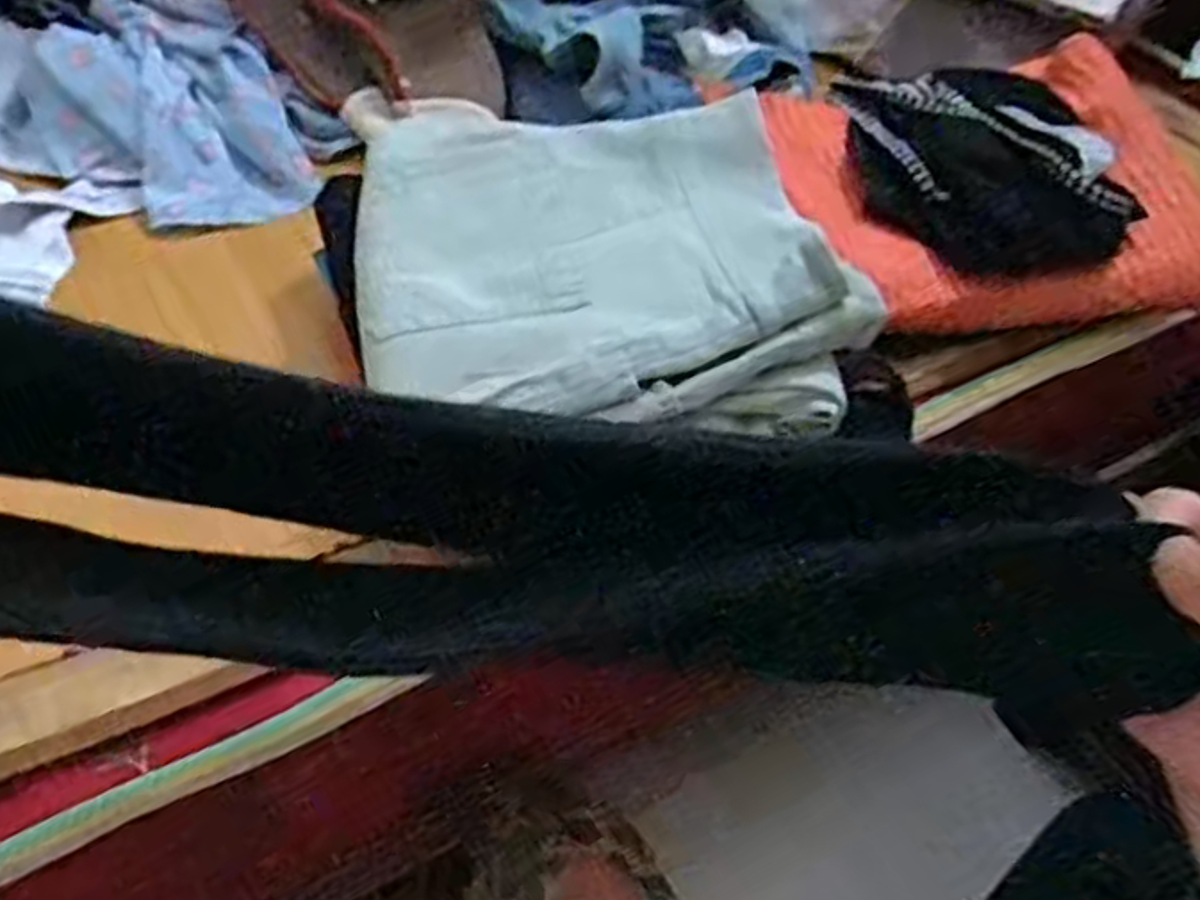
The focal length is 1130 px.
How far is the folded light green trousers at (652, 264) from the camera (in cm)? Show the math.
Edges: (354, 295), (882, 298)
Actual span ≈ 28.5 cm
Span in the image = √((882 − 354)² + (298 − 295)²) = 528 px
Depth = focal length × actual span / span in the image = 1130 × 28.5 / 528 = 61.0 cm
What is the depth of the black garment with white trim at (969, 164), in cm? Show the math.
Edges: (853, 191), (1132, 191)
Actual span ≈ 18.8 cm
Span in the image = 1132 − 853 = 279 px
Depth = focal length × actual span / span in the image = 1130 × 18.8 / 279 = 76.1 cm
